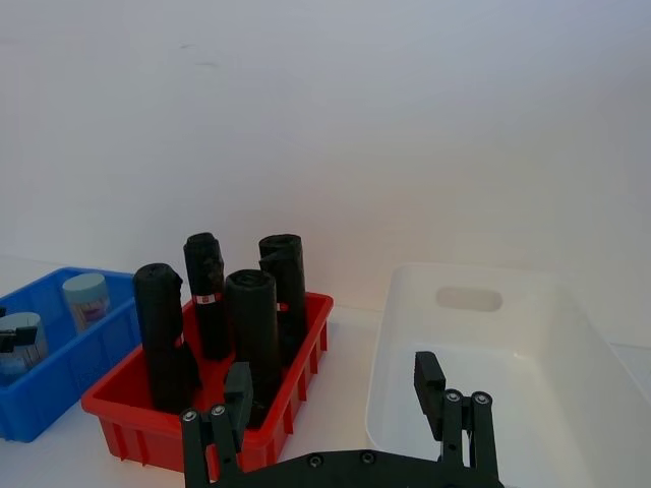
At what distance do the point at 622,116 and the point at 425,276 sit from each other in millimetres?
276

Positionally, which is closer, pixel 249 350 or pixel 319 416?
pixel 249 350

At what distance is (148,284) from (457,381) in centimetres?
34.9

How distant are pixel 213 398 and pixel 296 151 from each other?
0.330 m

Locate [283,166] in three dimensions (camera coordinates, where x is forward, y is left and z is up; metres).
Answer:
(0.566, 0.057, 0.110)

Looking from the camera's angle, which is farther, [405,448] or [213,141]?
[213,141]

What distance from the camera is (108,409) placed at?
0.338 metres

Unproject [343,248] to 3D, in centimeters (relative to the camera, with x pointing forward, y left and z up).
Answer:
(59.1, -2.9, -0.6)

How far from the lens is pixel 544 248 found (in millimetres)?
510

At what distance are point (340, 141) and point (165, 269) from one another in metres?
0.281

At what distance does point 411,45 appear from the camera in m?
0.465

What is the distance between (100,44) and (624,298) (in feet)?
2.603

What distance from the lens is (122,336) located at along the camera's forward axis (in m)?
0.496

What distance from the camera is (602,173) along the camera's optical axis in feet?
1.510

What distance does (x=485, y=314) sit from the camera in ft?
1.628

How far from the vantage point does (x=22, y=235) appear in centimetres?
76.6

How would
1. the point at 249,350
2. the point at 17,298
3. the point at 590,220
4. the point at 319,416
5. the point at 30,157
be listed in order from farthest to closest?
1. the point at 30,157
2. the point at 17,298
3. the point at 590,220
4. the point at 319,416
5. the point at 249,350

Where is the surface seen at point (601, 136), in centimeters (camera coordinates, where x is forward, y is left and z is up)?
(44.7, -31.3, 12.2)

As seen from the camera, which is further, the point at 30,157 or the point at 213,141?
the point at 30,157

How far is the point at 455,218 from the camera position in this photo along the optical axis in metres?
0.528

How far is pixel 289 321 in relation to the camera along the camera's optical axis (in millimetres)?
461

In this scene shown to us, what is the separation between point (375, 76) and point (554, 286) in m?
0.323

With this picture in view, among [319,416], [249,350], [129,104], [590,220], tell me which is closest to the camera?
[249,350]
